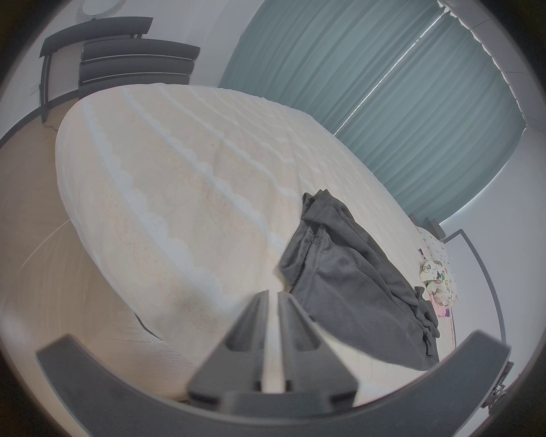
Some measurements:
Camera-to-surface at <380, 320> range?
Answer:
137 millimetres.
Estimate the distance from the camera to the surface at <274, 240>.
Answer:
148 millimetres.
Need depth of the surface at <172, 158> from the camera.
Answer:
134 millimetres.
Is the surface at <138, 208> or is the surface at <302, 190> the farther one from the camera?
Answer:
The surface at <302, 190>.
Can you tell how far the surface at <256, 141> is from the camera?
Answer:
255 millimetres.
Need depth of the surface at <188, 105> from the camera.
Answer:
216 millimetres.
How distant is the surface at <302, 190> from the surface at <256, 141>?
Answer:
127 millimetres.
